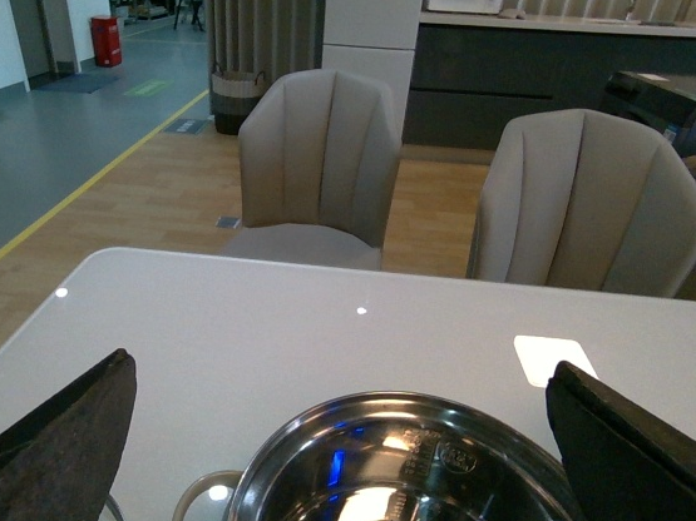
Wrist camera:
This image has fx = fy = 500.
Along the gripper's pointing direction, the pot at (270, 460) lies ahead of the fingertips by 0.15 m.
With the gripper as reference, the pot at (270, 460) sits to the left.
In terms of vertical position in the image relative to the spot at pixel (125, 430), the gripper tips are further up.
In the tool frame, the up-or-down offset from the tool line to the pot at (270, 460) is 0.21 m down.
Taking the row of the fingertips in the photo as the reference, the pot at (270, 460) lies below it.
